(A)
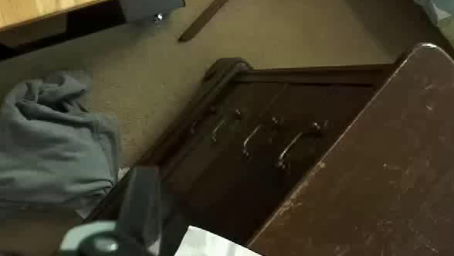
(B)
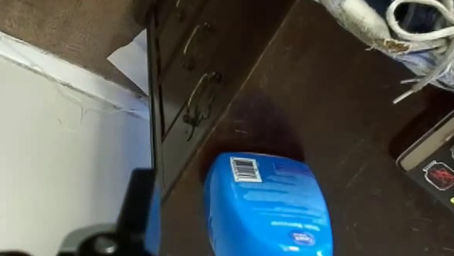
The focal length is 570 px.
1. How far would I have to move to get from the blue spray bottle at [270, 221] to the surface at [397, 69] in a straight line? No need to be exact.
Roughly 19 cm
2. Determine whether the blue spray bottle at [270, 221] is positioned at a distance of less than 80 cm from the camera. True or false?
True
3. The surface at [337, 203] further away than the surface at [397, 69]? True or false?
True
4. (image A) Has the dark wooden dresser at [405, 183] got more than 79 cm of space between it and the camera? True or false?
False
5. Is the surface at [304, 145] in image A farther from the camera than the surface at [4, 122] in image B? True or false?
False
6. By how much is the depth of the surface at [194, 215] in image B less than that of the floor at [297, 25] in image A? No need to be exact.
77 cm
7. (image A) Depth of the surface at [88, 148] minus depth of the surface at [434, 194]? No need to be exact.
Roughly 55 cm
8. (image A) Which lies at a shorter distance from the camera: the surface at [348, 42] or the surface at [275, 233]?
The surface at [275, 233]
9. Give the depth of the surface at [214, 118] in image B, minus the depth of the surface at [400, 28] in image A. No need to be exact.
-89 cm
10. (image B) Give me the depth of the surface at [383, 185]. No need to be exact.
Roughly 62 cm
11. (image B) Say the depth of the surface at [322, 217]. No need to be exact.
Roughly 52 cm
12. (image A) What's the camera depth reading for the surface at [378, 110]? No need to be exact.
Roughly 60 cm
